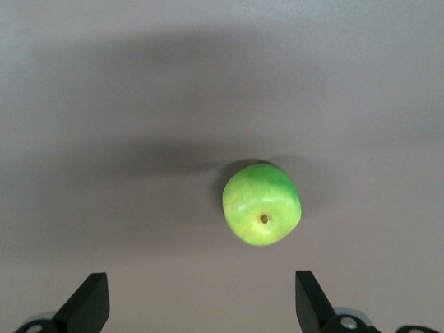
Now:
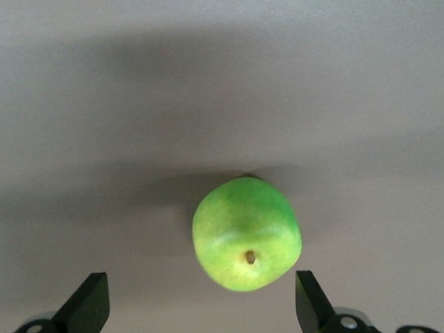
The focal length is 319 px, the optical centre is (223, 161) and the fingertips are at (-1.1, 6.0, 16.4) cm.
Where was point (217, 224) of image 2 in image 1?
[241, 195]
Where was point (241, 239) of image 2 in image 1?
[258, 205]
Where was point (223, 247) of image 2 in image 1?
[245, 211]
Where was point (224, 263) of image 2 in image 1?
[246, 222]
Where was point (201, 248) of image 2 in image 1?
[229, 212]
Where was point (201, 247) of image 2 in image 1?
[229, 211]
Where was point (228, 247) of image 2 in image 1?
[249, 211]
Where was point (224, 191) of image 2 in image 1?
[245, 173]
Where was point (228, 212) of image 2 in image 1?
[249, 186]
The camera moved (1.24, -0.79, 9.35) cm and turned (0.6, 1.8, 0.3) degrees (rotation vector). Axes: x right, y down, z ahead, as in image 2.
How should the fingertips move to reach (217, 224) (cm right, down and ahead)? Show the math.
Same point in image 1: (241, 195)
Lens distortion: small
Corrected for the turn = (241, 195) rotated by (-0.6, -1.8, -0.3) degrees = (231, 198)
Disparity in y = 198 - 224 = -26 px
Pixels from centre = 198 - 161 = 37 px
Depth = (focal length * move down - pixels from centre * move ahead) / disparity = (319 * (-0.79) - 37 * 9.35) / (-26) = (-252.01 - 345.95) / (-26) = -597.96 / (-26) = 23.0 cm
Right of the camera = (x - centre x) * depth / focal length = (217 - 223) * 23.0 / 319 = -0.4 cm
Down from the camera = (y - centre y) * depth / focal length = (224 - 161) * 23.0 / 319 = 4.5 cm
Offset = (right, down, depth) - fingertips = (-0.4, 4.5, 23.0) - (-1.1, 6.0, 16.4) = (0.7, -1.5, 6.6) cm
Is that point where the fingertips would close? no
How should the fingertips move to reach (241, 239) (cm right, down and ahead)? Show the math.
Same point in image 1: (258, 205)
Lens distortion: small
Corrected for the turn = (258, 205) rotated by (-0.6, -1.8, -0.3) degrees = (248, 208)
Disparity in y = 208 - 239 = -31 px
Pixels from centre = 208 - 161 = 47 px
Depth = (focal length * move down - pixels from centre * move ahead) / disparity = (319 * (-0.79) - 47 * 9.35) / (-31) = (-252.01 - 439.45) / (-31) = -691.46 / (-31) = 22.3 cm
Right of the camera = (x - centre x) * depth / focal length = (241 - 223) * 22.3 / 319 = 1.3 cm
Down from the camera = (y - centre y) * depth / focal length = (239 - 161) * 22.3 / 319 = 5.5 cm
Offset = (right, down, depth) - fingertips = (1.3, 5.5, 22.3) - (-1.1, 6.0, 16.4) = (2.4, -0.5, 5.9) cm
Is that point where the fingertips would close? no
